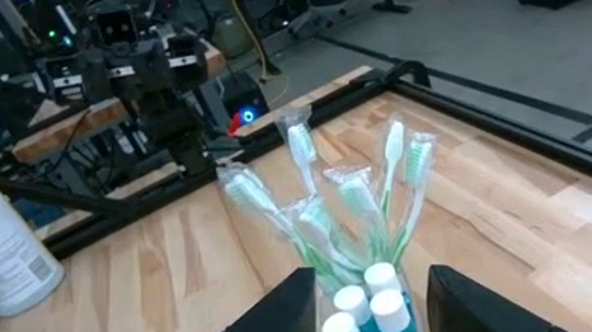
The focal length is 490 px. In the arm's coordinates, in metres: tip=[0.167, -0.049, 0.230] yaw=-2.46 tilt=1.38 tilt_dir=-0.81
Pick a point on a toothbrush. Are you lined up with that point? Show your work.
Toothbrush: at (394, 136)
Where the gripper would land, going straight down: below the image
Error right in the image: about 0.002 m
Error up in the image: about 0.269 m
Image right, in the arm's axes = (cos(yaw), sin(yaw)) = (cos(-2.46), sin(-2.46)) = (-0.777, -0.630)
Image up, in the arm's axes = (-sin(yaw), cos(yaw)) = (0.630, -0.777)
Move = error right * image right + error up * image up = 0.002 * (-0.777, -0.630) + 0.269 * (0.630, -0.777) = (0.168, -0.210) m
Goal = tip + move = (0.167, -0.049) + (0.168, -0.210) = (0.335, -0.259) m
Distance to move = sqrt(0.168^2 + (-0.210)^2) = 0.269 m
Lined up (within 0.02 m)? 0.269 >= 0.02, so no
